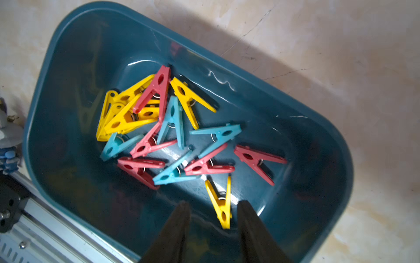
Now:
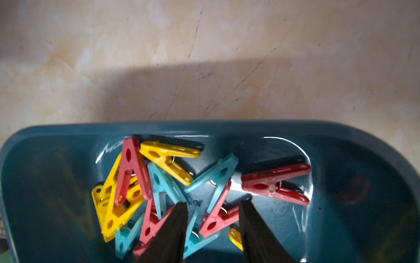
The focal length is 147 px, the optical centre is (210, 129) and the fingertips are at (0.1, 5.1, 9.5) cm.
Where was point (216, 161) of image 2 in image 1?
[223, 123]
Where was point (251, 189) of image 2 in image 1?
[240, 155]
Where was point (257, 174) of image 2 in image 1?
[249, 147]
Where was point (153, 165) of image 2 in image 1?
[176, 99]
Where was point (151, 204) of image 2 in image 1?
[156, 128]
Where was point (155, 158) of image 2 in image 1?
[180, 94]
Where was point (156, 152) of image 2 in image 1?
[184, 90]
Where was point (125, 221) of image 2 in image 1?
[126, 131]
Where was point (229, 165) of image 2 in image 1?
[234, 130]
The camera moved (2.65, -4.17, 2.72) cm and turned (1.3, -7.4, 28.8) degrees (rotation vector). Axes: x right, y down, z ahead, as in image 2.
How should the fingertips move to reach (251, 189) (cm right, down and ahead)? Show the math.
Same point in image 1: (240, 155)
Lens distortion: small
Without the rotation = (240, 155) rotated by (-1.3, 7.4, -28.8) degrees = (270, 136)
Shift in y = 136 − 189 = -53 px
Pixels from centre = 136 − 129 = 7 px
Depth = (focal length × move down − pixels from centre × move ahead) / shift = (147 × (-4.17) − 7 × 2.72) / (-53) = (-612.99 − 19.04) / (-53) = -632.03 / (-53) = 11.9 cm
Right of the camera ≈ 3.3 cm
Down from the camera ≈ 4.5 cm
From the fingertips = (right, down, depth) − fingertips = (3.3, 4.5, 11.9) − (0.1, 5.1, 9.5) = (3.2, -0.6, 2.4) cm
Between the fingers? no
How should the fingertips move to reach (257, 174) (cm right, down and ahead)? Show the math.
Same point in image 1: (249, 147)
Lens distortion: small
Without the rotation = (249, 147) rotated by (-1.3, 7.4, -28.8) degrees = (274, 124)
Shift in y = 124 − 174 = -50 px
Pixels from centre = 124 − 129 = -5 px
Depth = (focal length × move down − pixels from centre × move ahead) / shift = (147 × (-4.17) − (-5) × 2.72) / (-50) = (-612.99 − (-13.6)) / (-50) = -599.39 / (-50) = 12.0 cm
Right of the camera ≈ 3.9 cm
Down from the camera ≈ 3.4 cm
From the fingertips = (right, down, depth) − fingertips = (3.9, 3.4, 12.0) − (0.1, 5.1, 9.5) = (3.8, -1.7, 2.5) cm
Between the fingers? no
